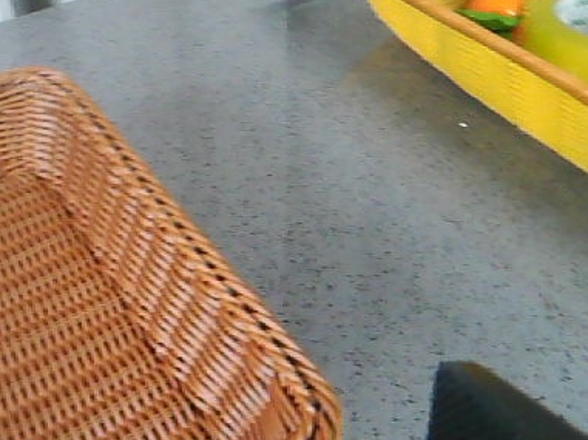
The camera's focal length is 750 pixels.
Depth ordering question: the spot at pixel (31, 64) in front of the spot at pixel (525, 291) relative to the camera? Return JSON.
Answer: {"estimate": false}
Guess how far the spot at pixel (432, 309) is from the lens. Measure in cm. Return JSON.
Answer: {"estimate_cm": 40.6}
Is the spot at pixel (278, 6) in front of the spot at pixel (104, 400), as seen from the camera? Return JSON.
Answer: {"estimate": false}
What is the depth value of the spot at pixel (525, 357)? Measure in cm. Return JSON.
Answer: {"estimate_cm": 38.3}
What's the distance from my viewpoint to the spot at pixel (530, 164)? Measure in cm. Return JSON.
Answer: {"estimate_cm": 49.0}
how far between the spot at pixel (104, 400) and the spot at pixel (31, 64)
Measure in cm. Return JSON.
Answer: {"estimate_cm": 34.8}
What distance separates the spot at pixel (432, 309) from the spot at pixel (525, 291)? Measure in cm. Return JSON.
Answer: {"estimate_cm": 5.0}
